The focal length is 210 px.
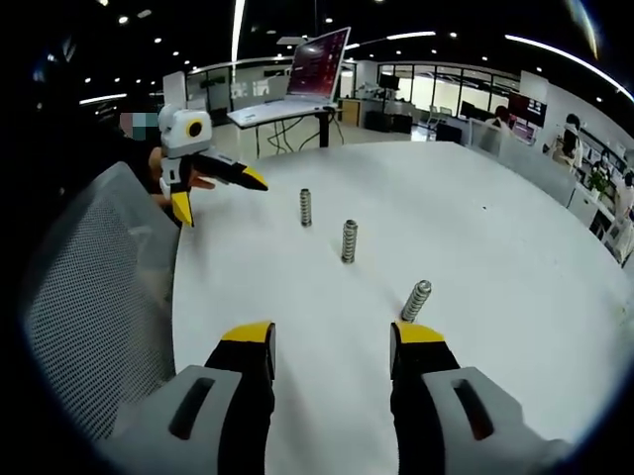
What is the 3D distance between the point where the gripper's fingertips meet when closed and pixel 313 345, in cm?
6.5

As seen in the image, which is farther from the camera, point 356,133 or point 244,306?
point 356,133

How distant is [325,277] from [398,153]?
1.892 feet

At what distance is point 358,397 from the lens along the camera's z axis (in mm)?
133

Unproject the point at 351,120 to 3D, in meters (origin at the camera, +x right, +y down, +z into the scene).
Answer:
(0.661, -2.852, 4.671)

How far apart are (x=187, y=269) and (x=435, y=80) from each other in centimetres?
634.3

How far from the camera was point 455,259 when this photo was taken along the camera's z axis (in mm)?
256

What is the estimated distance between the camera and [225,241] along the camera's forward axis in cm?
29.2

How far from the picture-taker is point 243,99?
454.9 centimetres

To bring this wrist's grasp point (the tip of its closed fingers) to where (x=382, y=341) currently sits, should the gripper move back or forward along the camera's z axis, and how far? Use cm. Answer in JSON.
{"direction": "forward", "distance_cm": 4.9}

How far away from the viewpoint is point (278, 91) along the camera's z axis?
4576 mm

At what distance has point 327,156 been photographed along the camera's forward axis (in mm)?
595

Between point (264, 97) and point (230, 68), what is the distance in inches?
57.60

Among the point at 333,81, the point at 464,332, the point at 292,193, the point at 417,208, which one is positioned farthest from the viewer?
the point at 333,81

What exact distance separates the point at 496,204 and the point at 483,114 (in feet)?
15.455

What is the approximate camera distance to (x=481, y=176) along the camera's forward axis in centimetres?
55.3

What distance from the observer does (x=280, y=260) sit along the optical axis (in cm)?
26.2

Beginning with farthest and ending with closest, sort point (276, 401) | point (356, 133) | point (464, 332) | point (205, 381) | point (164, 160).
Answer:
point (356, 133) → point (164, 160) → point (464, 332) → point (276, 401) → point (205, 381)

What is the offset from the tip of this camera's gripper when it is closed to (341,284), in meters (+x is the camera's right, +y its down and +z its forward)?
(0.015, -0.005, 0.107)

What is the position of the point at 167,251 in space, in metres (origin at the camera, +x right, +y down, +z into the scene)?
(-0.266, 0.030, 0.283)

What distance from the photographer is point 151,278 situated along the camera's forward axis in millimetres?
224

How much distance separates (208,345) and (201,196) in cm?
36.0

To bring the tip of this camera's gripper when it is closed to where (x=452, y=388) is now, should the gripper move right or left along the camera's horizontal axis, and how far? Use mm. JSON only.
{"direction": "right", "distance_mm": 36}

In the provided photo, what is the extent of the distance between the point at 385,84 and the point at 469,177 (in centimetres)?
489.5

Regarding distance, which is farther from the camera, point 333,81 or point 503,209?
point 333,81

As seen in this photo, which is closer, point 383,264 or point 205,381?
point 205,381

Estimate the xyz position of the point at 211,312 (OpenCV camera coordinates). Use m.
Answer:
(-0.125, 0.087, 0.197)
